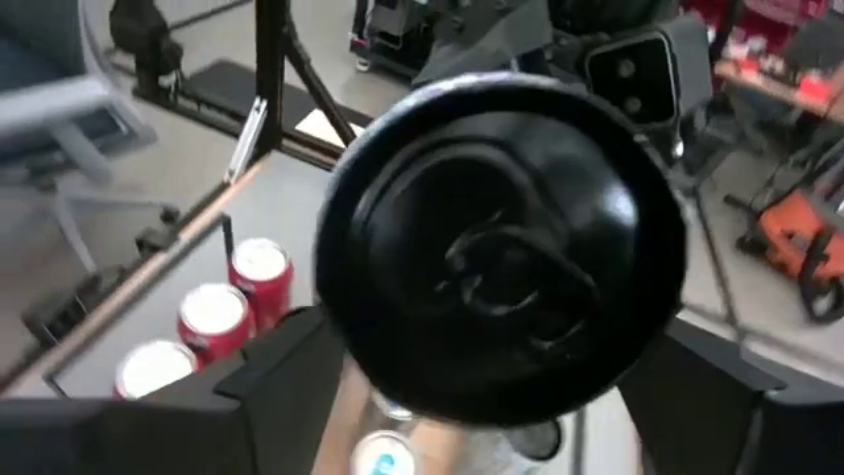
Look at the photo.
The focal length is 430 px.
How far off are the gripper fingertips from the can at (160, 362)? Report lengths in cm. Just the number.
Answer:
33.1
